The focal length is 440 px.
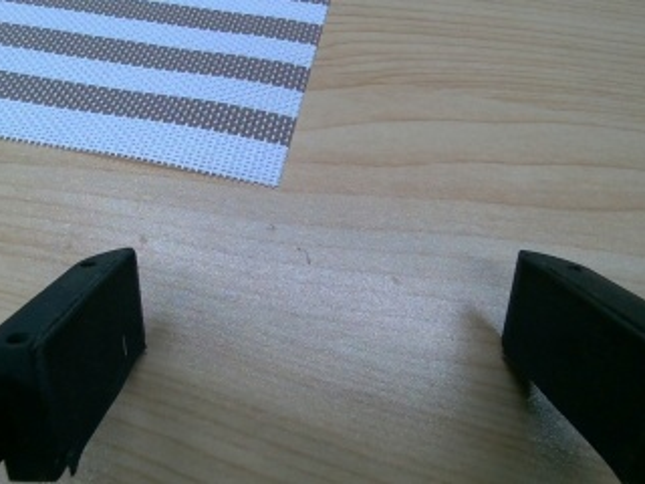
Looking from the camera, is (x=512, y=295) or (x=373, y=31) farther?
(x=373, y=31)

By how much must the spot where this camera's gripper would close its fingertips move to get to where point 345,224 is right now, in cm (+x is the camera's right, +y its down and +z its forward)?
(0.7, -1.1, 0.4)

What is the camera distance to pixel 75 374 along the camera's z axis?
0.061m

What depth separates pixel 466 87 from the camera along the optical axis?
0.473ft

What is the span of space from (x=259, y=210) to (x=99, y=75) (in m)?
0.073

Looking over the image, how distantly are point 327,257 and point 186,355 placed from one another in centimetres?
4.2

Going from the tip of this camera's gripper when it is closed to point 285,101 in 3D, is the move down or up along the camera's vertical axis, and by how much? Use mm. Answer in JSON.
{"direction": "up", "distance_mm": 50}

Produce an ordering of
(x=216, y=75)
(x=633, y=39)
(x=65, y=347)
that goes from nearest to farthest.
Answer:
(x=65, y=347)
(x=216, y=75)
(x=633, y=39)

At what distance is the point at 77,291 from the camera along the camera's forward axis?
0.065 metres

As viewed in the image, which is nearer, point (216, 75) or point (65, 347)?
point (65, 347)

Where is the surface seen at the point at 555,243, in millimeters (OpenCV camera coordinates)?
(61, 0, 120)

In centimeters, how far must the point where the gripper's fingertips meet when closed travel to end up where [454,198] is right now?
4.3

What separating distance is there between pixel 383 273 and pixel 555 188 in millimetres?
57

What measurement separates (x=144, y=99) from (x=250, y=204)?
51mm

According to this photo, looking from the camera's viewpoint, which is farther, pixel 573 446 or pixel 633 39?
pixel 633 39

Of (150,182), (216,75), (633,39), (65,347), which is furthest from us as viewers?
(633,39)

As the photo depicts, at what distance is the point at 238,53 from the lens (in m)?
0.144

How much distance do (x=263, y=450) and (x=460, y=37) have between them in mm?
145

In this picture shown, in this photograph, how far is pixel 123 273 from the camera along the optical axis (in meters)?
0.077

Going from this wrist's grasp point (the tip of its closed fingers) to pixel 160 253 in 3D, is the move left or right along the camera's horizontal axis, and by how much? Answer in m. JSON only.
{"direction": "left", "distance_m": 0.041}

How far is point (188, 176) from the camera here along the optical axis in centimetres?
12.0

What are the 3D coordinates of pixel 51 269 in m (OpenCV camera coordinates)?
(-0.068, 0.007, 0.104)

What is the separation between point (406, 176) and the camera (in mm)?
126

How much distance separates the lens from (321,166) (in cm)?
12.5

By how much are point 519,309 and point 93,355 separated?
0.244 feet

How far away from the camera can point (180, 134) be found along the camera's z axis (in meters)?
0.126

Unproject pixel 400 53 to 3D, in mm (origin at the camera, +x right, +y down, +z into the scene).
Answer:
(26, -64, 150)
